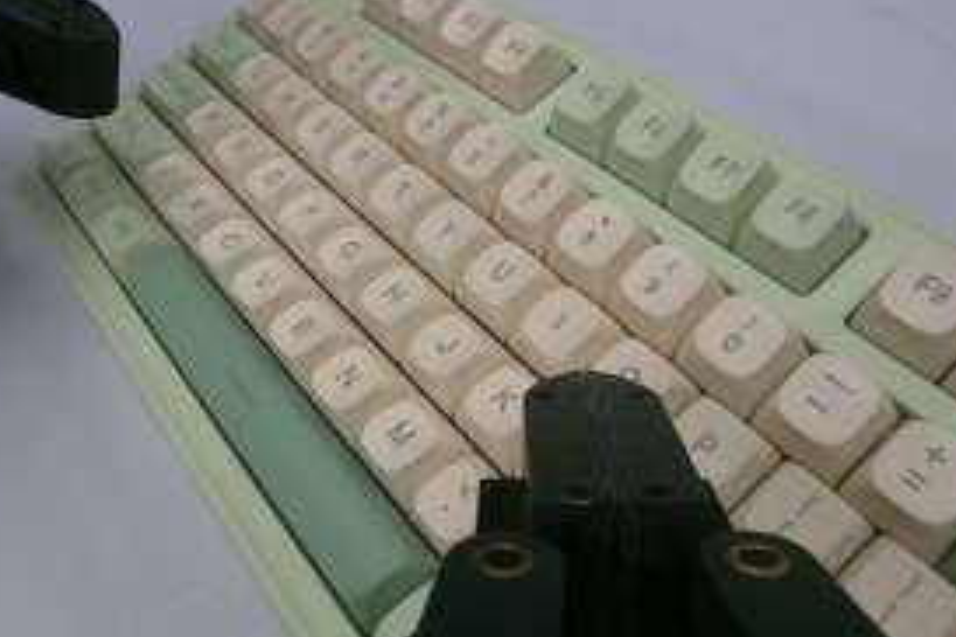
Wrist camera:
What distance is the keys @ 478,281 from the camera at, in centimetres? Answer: 16.1 cm
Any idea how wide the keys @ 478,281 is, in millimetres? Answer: 17 mm
